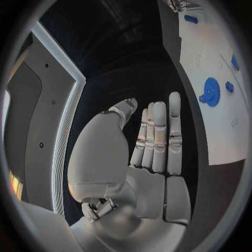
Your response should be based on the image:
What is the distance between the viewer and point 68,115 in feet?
3.738

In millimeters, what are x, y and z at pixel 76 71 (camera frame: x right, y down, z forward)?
(-1160, -1012, 1217)

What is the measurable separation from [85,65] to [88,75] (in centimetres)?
23.1

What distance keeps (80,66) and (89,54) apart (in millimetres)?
410

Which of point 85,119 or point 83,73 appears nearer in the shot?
point 85,119

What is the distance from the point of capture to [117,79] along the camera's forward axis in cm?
89.4

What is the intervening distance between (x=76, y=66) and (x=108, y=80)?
3.586 feet

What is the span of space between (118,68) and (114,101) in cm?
49.0

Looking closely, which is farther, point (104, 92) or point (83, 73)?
point (83, 73)

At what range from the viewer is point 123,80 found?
0.831 m

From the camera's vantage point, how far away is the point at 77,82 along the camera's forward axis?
1264 millimetres

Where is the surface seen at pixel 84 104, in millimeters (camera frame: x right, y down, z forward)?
(-745, -308, 1105)

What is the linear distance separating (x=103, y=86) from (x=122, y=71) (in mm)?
338

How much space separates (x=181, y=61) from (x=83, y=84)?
1811 mm

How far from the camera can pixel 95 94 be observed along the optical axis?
103.1 cm

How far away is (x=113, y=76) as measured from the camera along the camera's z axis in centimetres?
95.6

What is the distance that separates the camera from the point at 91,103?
3.309 feet

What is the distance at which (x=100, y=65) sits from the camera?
1.130 m

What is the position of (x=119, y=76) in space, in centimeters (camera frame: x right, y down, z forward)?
(-9.6, -56.1, 89.4)

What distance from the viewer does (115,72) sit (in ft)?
3.150
